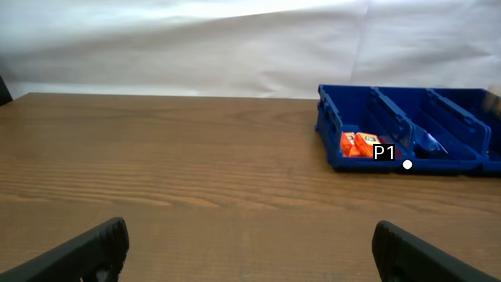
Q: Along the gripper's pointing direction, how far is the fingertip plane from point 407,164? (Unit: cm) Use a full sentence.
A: Along the tool axis, point 407,164 sits beyond the tool tip by 24.8 centimeters.
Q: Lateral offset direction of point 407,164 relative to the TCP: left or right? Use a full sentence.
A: To bring the tool in line with point 407,164, nudge it right.
